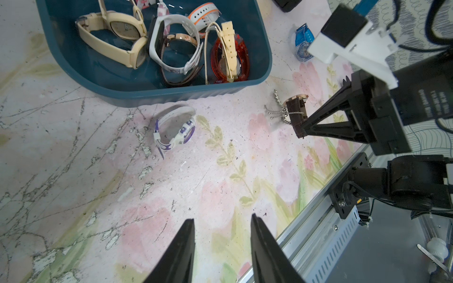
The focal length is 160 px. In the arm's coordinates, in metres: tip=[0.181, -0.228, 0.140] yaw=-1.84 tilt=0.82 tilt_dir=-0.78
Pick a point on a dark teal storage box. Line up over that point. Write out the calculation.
Dark teal storage box: pixel (115, 81)
Going straight down, the gripper lands at: (177, 200)
Offset right in the image ≈ -0.083 m
Offset up in the image ≈ 0.135 m
Image right, in the arm's axes = (cos(yaw), sin(yaw)) = (cos(-1.84), sin(-1.84)) = (-0.266, -0.964)
Image up, in the arm's axes = (-sin(yaw), cos(yaw)) = (0.964, -0.266)
Move = offset right × image right + offset up × image up = -0.083 × (-0.266, -0.964) + 0.135 × (0.964, -0.266) = (0.152, 0.044) m
Target = tip + move = (0.181, -0.228) + (0.152, 0.044) = (0.333, -0.184) m
Length of the move = √(0.152² + 0.044²) = 0.158 m
Lined up already (within 0.02 m)? 0.158 ≥ 0.02, so no
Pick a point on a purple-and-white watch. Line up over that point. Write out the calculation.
Purple-and-white watch: pixel (186, 131)
Going straight down, the gripper lands at: (177, 200)
Offset right in the image ≈ -0.001 m
Offset up in the image ≈ 0.080 m
Image right, in the arm's axes = (cos(yaw), sin(yaw)) = (cos(-1.84), sin(-1.84)) = (-0.266, -0.964)
Image up, in the arm's axes = (-sin(yaw), cos(yaw)) = (0.964, -0.266)
Move = offset right × image right + offset up × image up = -0.001 × (-0.266, -0.964) + 0.080 × (0.964, -0.266) = (0.077, -0.020) m
Target = tip + move = (0.181, -0.228) + (0.077, -0.020) = (0.258, -0.248) m
Length of the move = √(0.077² + (-0.020)²) = 0.080 m
Lined up already (within 0.02 m)? 0.080 ≥ 0.02, so no
